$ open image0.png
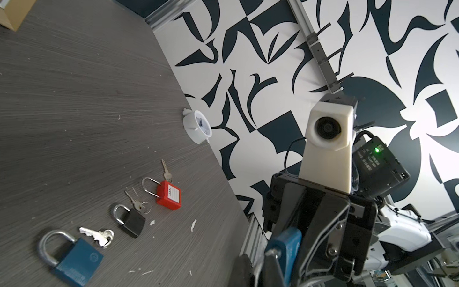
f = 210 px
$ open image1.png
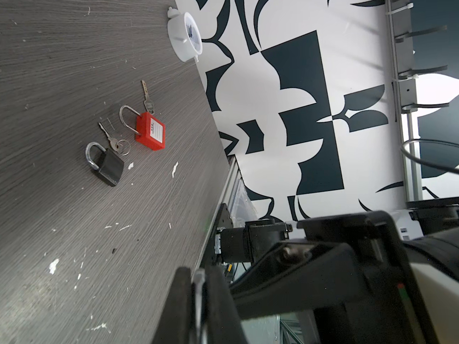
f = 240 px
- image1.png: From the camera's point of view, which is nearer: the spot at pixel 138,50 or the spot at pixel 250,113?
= spot at pixel 138,50
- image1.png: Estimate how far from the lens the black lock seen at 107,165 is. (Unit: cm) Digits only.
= 24.6
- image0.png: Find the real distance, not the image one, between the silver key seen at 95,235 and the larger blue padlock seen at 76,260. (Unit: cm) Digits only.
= 4.1
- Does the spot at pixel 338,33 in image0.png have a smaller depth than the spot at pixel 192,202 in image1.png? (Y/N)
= N
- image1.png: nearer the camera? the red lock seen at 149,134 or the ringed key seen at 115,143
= ringed key
